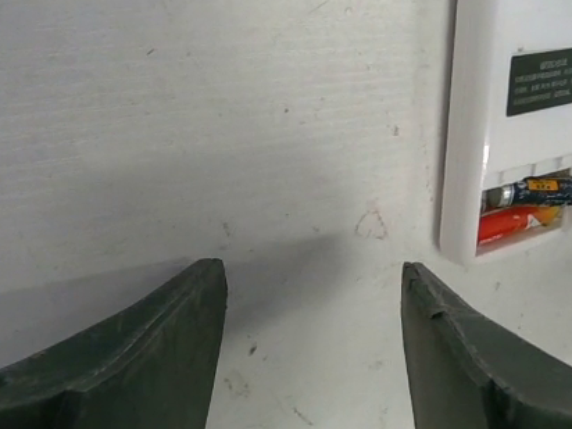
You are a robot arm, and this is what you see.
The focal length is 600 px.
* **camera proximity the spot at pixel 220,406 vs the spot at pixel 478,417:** The spot at pixel 478,417
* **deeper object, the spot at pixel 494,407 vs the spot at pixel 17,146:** The spot at pixel 17,146
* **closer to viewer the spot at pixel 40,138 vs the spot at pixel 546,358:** The spot at pixel 546,358
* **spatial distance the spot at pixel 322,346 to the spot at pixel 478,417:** 11.7 centimeters
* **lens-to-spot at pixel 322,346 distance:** 18.3 centimeters
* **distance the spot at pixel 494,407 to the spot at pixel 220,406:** 11.9 centimeters
